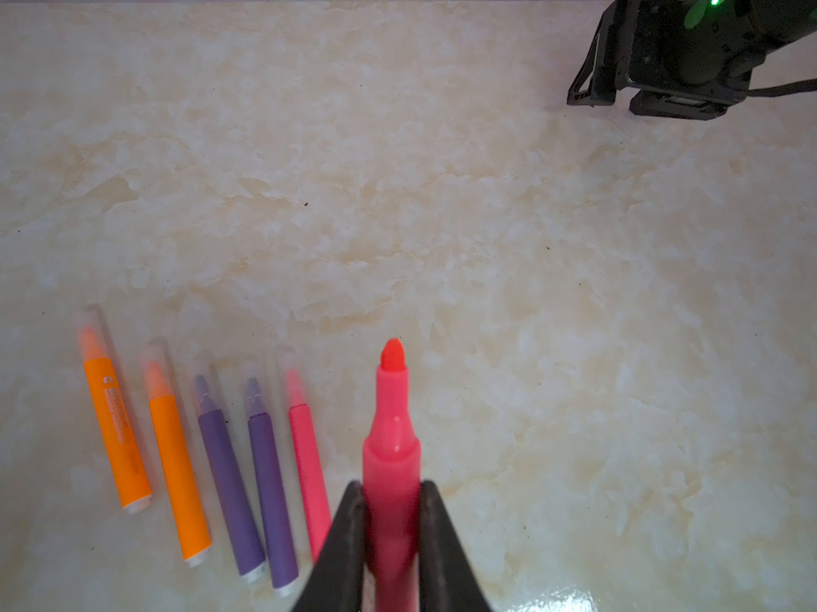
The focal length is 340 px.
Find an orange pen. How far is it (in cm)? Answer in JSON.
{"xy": [134, 489], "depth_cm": 20.9}
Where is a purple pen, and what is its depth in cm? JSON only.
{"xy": [240, 521], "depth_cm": 20.9}
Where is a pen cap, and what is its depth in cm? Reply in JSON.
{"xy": [87, 322], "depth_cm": 24.8}
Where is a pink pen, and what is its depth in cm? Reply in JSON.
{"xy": [301, 422], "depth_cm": 23.2}
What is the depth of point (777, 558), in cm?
24.2
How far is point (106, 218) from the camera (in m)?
0.277
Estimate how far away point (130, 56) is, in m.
0.332
